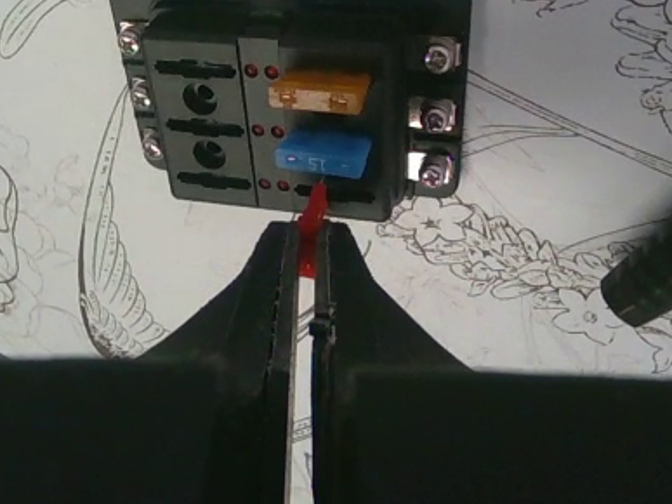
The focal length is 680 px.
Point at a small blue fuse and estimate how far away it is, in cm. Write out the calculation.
Position in the image: (318, 152)
Edges: (277, 147), (367, 158)
Size in pixels = √((367 − 277)² + (158 − 147)²) = 91 px
Actual size ≈ 2.0 cm
Distance = focal length × actual size / size in pixels = 680 × 2.0 / 91 = 14.9 cm
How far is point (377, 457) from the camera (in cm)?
4.5
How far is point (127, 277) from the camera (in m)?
0.228
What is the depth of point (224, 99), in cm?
15.6
